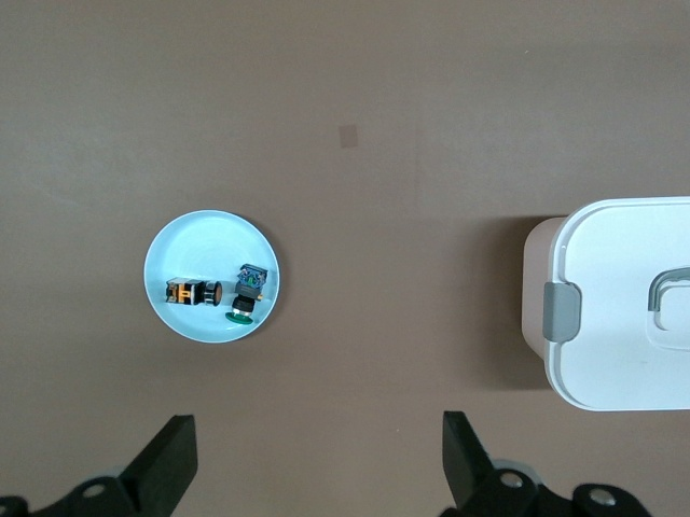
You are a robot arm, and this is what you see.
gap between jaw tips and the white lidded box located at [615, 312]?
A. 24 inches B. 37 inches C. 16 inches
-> C. 16 inches
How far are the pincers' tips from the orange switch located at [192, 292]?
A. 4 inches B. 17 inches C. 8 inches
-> B. 17 inches
